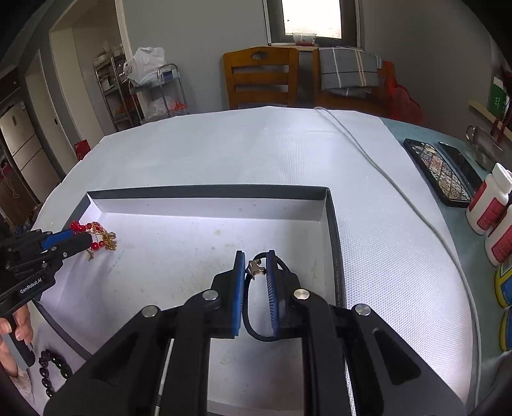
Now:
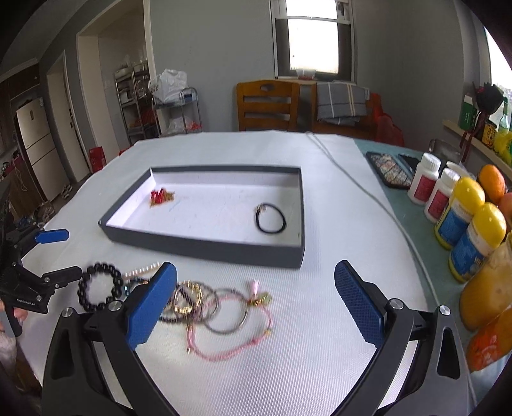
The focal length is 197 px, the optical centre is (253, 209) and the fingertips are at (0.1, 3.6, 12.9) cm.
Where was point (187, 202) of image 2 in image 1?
[135, 255]
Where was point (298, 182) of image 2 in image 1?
[323, 213]
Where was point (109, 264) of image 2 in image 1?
[58, 354]
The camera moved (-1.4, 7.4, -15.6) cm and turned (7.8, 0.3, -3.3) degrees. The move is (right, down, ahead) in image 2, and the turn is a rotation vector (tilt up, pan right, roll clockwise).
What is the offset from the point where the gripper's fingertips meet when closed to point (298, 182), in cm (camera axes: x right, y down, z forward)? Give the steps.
In image 1: (323, 213)
Lens distortion: small
With the camera's turn undone = (323, 213) rotated by (-7.8, -0.3, 3.3) degrees = (322, 244)
Shift in y = 244 - 182 = 62 px
Pixels from centre = 244 - 209 = 35 px
Depth = (focal length * move down - pixels from centre * move ahead) / shift = (197 * 7.4 - 35 * (-15.6)) / 62 = (1457.8 - (-546)) / 62 = 2003.8 / 62 = 32.3 cm
Right of the camera ≈ 7.4 cm
Down from the camera ≈ -4.6 cm
Offset = (right, down, depth) - fingertips = (7.4, -4.6, 32.3) - (0.1, 3.6, 12.9) = (7.3, -8.2, 19.4) cm
Is that point where the fingertips would close? no
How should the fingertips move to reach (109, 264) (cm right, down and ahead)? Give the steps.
In image 1: (58, 354)
Lens distortion: too large to triangulate
Estimated depth ≈ 20.6 cm
Right of the camera ≈ -19.5 cm
Down from the camera ≈ 7.4 cm
Offset = (right, down, depth) - fingertips = (-19.5, 7.4, 20.6) - (0.1, 3.6, 12.9) = (-19.6, 3.8, 7.7) cm
Is that point where the fingertips would close? no
